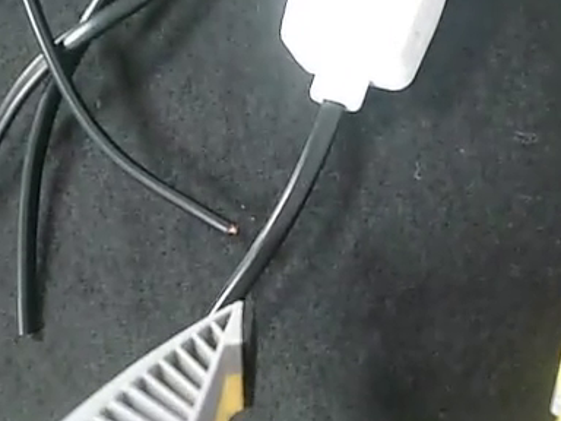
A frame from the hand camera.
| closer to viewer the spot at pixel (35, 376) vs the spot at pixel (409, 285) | the spot at pixel (409, 285) |
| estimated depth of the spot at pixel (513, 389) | 13.3 cm |
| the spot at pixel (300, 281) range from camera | 15.1 cm |
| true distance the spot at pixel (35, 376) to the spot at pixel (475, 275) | 11.0 cm |
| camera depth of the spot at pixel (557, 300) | 13.4 cm |
